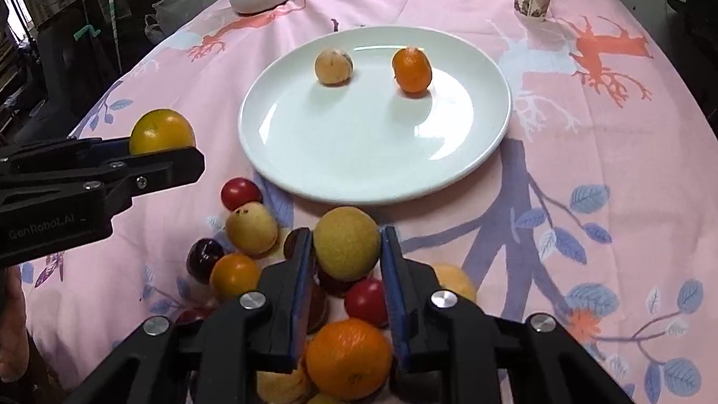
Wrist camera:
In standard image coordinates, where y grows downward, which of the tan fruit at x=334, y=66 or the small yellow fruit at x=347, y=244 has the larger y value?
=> the small yellow fruit
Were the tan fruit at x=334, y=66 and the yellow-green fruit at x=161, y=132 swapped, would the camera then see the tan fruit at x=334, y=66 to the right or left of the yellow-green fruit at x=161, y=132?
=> left
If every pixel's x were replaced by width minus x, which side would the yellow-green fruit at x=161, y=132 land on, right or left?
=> right
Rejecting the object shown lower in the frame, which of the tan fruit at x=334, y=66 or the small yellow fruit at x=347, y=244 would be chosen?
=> the tan fruit
